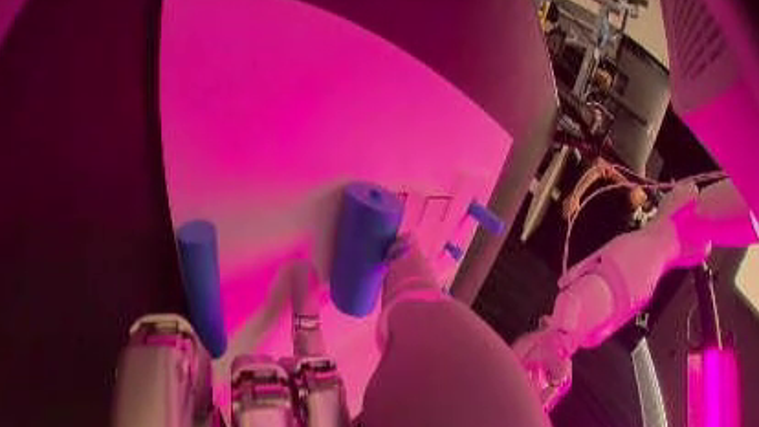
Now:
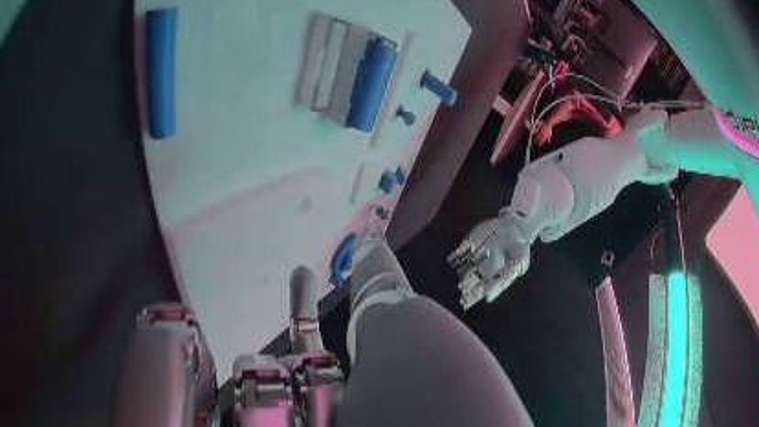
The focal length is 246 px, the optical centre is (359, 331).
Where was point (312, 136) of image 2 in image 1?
hidden
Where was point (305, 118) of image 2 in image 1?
hidden
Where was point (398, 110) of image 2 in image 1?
[446, 246]
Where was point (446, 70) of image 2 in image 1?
[488, 190]
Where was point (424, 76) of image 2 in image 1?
[469, 207]
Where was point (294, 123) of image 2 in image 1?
hidden
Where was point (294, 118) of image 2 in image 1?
hidden
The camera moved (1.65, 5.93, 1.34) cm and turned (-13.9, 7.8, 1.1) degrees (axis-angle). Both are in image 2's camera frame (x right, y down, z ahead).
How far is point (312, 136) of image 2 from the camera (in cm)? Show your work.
In image 1: hidden, so can't triangulate
Estimated depth ≈ 17.9 cm
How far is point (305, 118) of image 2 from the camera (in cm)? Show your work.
In image 1: hidden, so can't triangulate
Estimated depth ≈ 16.0 cm
